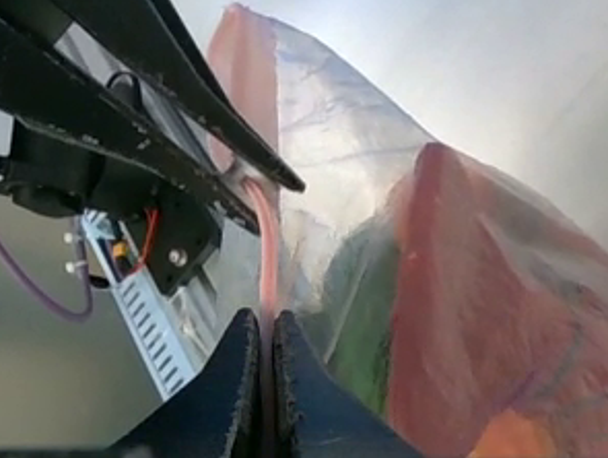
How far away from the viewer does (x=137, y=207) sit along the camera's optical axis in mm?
630

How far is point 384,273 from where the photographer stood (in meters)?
0.176

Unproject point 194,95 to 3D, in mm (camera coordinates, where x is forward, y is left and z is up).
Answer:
(190, 26, 31)

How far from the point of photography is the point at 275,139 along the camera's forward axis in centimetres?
21.4

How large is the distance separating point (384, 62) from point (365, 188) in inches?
13.77

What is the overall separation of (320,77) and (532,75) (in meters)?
0.260

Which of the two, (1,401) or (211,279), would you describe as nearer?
(211,279)

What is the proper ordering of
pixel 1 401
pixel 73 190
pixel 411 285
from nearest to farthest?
pixel 411 285 → pixel 73 190 → pixel 1 401

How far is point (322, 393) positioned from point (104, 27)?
0.107 meters

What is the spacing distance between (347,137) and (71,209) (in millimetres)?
402

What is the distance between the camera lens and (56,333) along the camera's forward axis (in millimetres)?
712

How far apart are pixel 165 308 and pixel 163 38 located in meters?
0.458

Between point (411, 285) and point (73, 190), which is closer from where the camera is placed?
point (411, 285)

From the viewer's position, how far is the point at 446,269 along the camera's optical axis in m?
0.182

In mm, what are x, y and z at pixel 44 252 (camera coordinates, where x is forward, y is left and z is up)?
(745, 243, -22)

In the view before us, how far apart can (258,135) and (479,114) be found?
0.299m

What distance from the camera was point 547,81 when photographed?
0.454 m

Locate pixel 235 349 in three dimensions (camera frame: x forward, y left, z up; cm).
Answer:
(12.4, 1.1, -1.9)

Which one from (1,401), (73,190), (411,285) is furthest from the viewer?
(1,401)

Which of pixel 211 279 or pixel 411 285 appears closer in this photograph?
pixel 411 285

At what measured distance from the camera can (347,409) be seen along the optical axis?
93 mm

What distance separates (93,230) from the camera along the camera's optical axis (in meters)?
0.691

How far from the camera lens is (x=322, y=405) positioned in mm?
93
